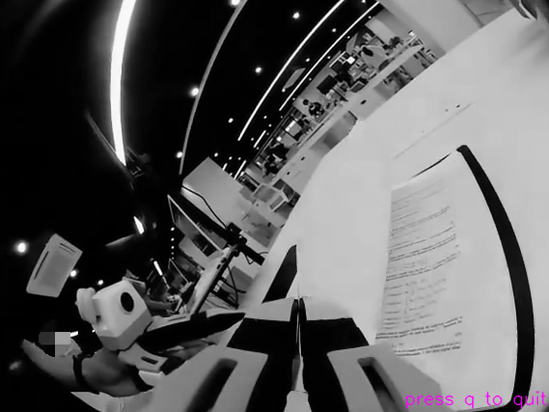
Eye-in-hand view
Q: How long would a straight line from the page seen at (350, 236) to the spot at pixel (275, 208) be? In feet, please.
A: 10.5 ft
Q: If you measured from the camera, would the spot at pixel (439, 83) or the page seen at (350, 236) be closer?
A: the page seen at (350, 236)
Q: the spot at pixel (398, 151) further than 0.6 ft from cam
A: yes
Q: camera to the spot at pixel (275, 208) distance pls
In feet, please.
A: 11.6 ft
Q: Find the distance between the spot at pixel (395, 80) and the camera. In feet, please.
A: 10.3 ft
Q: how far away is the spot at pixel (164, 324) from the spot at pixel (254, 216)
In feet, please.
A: 14.0 ft
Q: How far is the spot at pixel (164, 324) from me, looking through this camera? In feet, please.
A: 0.6 ft
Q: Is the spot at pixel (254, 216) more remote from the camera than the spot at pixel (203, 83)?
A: yes
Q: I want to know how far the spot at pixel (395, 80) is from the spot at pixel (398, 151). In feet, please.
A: 14.3 ft
